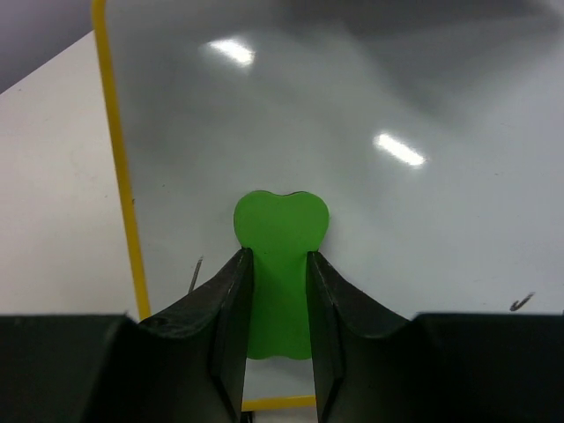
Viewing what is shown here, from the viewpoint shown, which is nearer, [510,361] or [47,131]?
[510,361]

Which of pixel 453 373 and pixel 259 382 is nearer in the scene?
pixel 453 373

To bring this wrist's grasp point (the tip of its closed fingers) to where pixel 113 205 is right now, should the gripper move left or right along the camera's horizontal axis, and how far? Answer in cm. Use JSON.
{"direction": "left", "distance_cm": 12.6}

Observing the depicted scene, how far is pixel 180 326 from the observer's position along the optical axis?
0.07 meters

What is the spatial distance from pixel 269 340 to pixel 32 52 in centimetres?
46.1

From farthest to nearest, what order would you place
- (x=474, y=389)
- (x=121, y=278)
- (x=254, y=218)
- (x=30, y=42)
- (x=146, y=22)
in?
(x=30, y=42) > (x=121, y=278) > (x=146, y=22) > (x=254, y=218) > (x=474, y=389)

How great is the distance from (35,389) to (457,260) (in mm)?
179

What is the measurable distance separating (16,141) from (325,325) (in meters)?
0.36

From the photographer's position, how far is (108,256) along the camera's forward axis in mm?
243

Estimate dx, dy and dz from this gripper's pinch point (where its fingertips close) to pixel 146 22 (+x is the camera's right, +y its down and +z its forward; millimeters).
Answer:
(-61, -109, 16)

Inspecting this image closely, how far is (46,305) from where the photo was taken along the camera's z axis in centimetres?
22.9

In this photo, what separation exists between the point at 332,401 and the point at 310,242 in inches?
3.01

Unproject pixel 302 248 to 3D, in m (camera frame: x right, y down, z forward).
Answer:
(0.009, 0.016, 0.143)

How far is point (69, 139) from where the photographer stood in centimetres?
31.0

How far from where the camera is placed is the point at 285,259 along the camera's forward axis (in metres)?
0.14

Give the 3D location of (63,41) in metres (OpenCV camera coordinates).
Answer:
(-0.270, -0.209, 0.426)

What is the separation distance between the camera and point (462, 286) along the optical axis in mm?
169

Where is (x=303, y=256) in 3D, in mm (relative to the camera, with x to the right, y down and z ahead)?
(10, 19, 143)

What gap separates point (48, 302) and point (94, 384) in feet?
0.81

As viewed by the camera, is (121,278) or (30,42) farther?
(30,42)

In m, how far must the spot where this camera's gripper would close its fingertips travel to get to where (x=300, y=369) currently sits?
0.07

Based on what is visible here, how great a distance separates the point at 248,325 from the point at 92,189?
215mm

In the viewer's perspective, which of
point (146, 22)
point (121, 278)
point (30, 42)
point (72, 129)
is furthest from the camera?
point (30, 42)

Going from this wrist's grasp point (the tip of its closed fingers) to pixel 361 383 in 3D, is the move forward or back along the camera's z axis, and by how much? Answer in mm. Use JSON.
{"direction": "back", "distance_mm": 95}

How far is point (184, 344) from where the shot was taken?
48 mm

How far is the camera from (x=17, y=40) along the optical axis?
0.39 metres

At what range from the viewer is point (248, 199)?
142 mm
